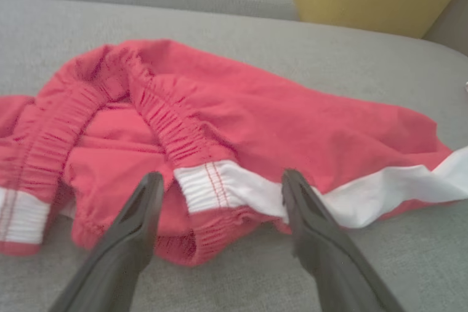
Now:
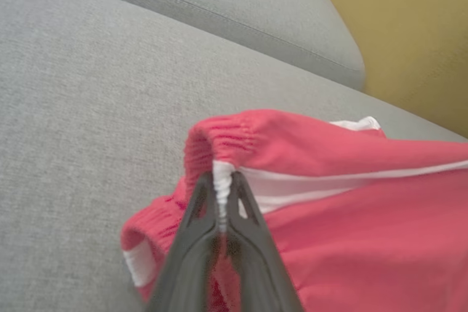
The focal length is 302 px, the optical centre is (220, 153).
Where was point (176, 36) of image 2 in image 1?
[73, 12]
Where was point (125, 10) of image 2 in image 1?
[17, 3]
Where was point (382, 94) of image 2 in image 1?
[318, 20]
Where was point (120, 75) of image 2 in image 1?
[14, 57]
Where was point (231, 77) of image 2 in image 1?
[134, 33]
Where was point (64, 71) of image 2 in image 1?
out of view
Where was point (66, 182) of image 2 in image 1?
out of view
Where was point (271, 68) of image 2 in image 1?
[179, 17]
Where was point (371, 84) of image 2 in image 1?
[305, 14]
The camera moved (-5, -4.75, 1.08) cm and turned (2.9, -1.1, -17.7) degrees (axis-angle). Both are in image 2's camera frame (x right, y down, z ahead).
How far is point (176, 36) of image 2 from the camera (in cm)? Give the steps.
Match in image 1: (73, 12)
Lens distortion: small
Corrected for the turn = (73, 12) rotated by (-2.9, 1.1, 17.7) degrees = (129, -5)
Disparity in x = 129 − 176 = -47 px
Pixels from centre = 129 − 220 = -91 px
Depth = (focal length × move right − pixels from centre × move ahead) / disparity = (302 × (-5) − (-91) × 1.08) / (-47) = (-1510 − (-98.28)) / (-47) = -1411.72 / (-47) = 30.0 cm
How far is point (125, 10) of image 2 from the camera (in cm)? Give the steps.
Match in image 1: (17, 3)
Lens distortion: too large to triangulate
Estimated depth ≈ 29.1 cm
